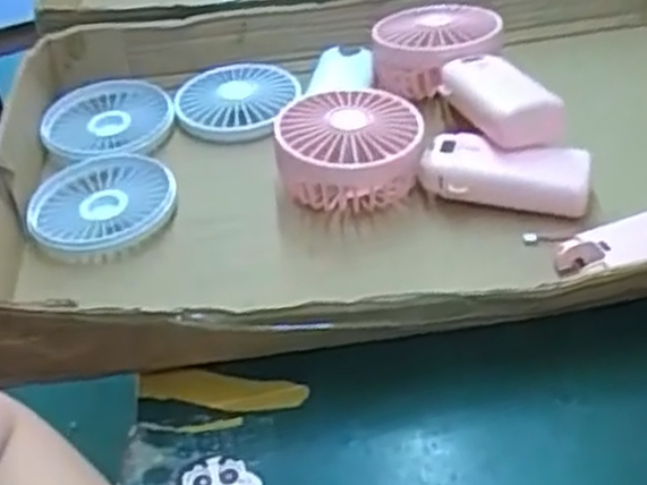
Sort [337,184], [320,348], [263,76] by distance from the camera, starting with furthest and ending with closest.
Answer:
[263,76], [337,184], [320,348]

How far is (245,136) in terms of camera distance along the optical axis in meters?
0.59

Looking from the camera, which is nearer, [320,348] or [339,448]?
[339,448]

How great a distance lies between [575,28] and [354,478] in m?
0.42

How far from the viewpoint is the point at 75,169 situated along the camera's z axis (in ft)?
1.85

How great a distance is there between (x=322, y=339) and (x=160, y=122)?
23.5 centimetres

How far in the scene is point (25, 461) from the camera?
0.34 metres

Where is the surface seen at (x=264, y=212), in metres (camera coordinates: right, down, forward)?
(-0.036, -0.018, 0.548)

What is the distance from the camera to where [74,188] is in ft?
1.83

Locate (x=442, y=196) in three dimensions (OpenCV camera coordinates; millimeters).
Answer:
(69, -27, 518)

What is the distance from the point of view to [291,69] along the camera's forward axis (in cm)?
65.6

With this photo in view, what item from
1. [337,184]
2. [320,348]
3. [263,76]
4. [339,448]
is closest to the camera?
[339,448]

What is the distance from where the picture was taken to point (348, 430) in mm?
415

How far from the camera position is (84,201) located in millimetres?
547

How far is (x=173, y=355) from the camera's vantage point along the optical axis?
0.44 meters

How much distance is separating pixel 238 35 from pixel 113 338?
29.9 cm

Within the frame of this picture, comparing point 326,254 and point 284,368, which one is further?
point 326,254

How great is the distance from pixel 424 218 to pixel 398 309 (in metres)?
0.12

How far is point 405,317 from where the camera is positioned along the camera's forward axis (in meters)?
0.42

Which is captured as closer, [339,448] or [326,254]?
[339,448]

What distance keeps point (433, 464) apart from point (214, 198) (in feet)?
0.80

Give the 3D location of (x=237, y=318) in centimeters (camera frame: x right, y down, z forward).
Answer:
(-4.0, 3.6, 41.6)

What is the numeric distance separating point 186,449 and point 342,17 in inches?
14.21
